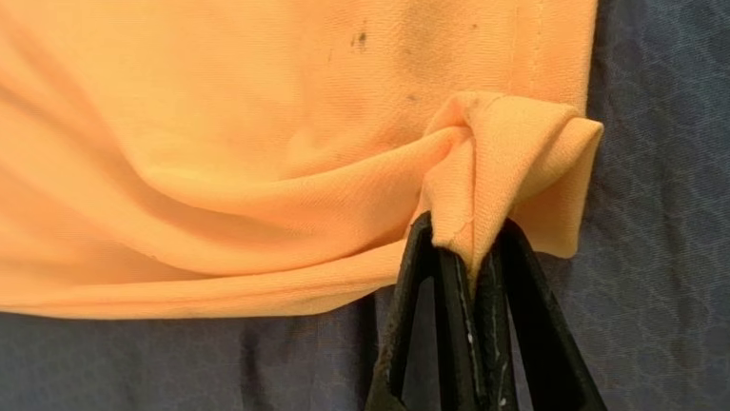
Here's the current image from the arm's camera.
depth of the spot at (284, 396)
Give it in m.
Approx. 0.188 meters

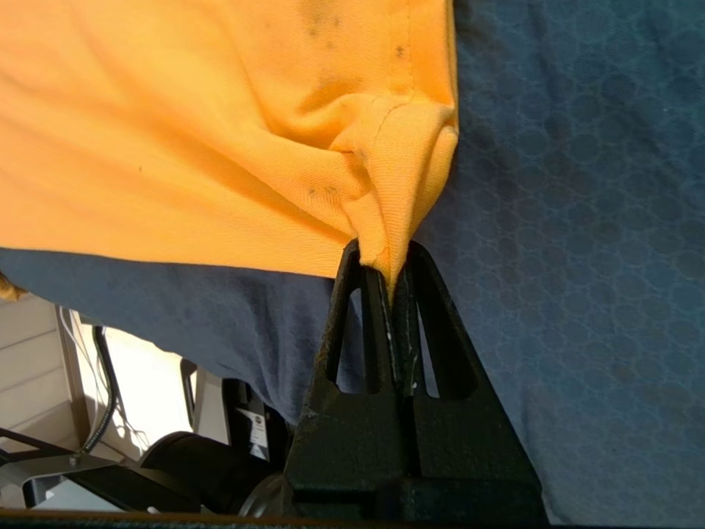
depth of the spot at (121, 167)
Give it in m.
Approx. 0.196 meters

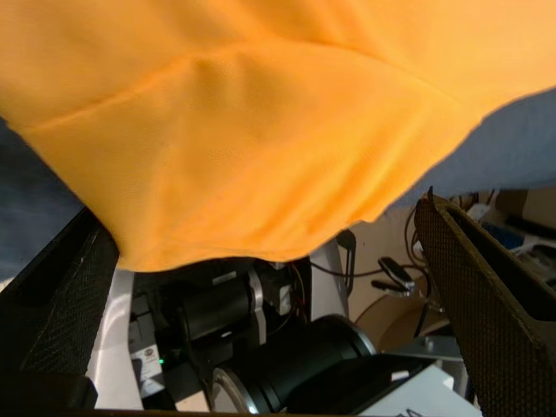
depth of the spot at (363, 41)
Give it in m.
Approx. 0.131 meters

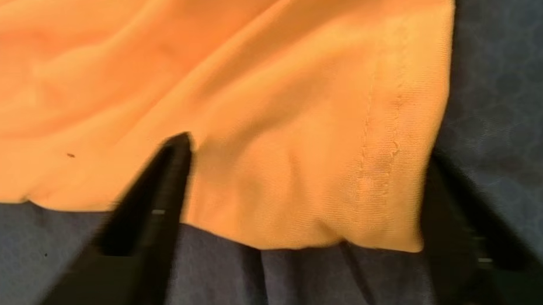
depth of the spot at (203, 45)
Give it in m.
Approx. 0.128 meters

